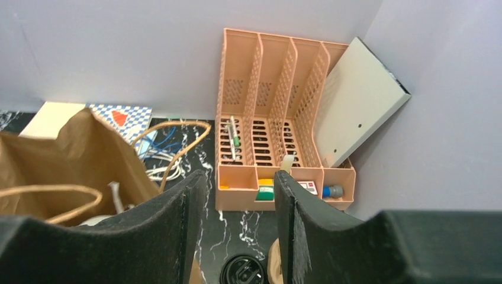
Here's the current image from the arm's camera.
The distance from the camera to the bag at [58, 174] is 31.1 centimeters.
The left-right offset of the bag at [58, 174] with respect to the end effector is 22.7 centimeters left.
